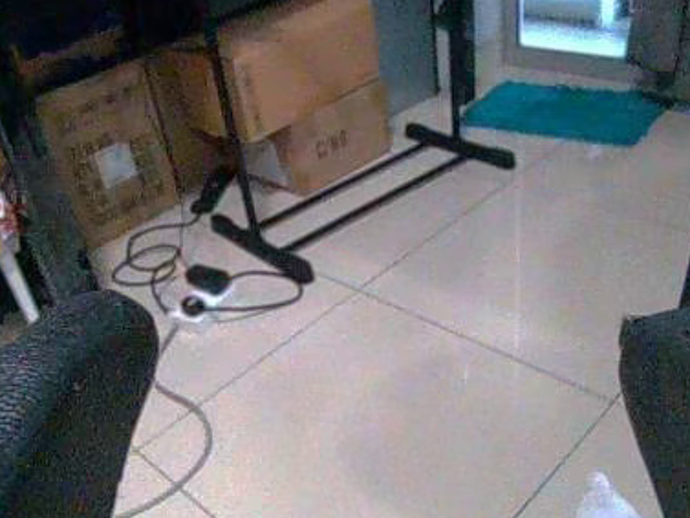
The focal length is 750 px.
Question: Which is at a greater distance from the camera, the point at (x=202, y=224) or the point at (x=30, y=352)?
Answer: the point at (x=202, y=224)

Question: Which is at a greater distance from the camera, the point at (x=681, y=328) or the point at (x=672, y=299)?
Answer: the point at (x=672, y=299)

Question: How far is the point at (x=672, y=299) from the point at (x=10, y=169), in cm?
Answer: 122 cm

